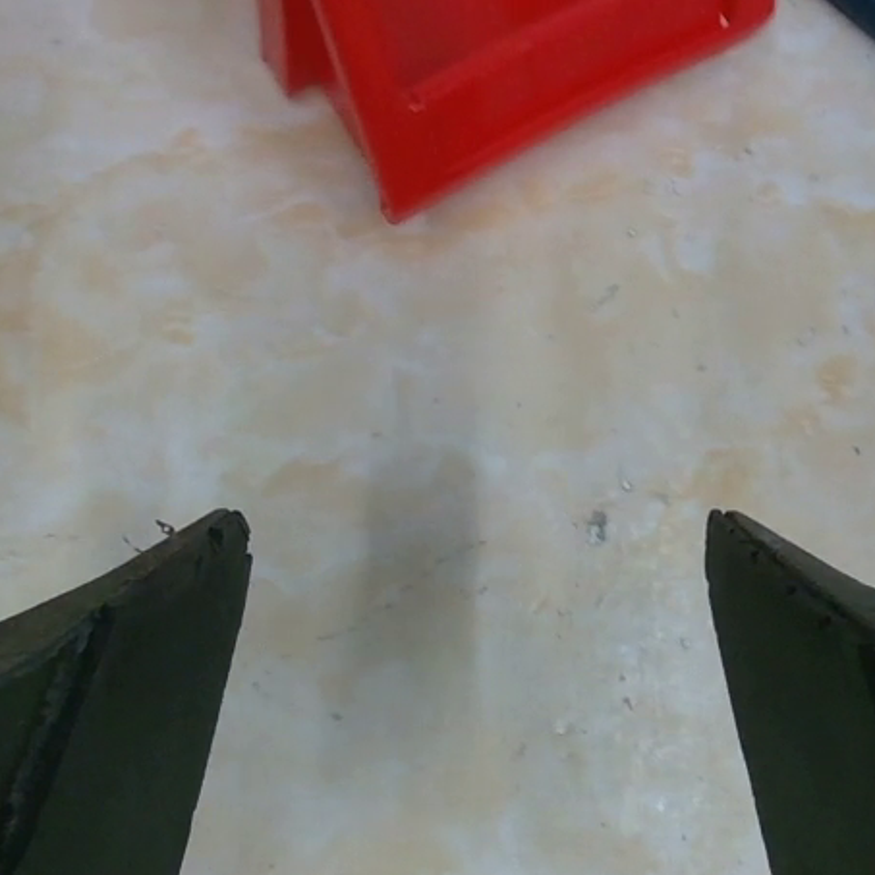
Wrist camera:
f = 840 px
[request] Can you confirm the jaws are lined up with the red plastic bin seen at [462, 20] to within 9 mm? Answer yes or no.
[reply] No
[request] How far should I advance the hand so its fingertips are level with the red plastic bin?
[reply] 161 mm
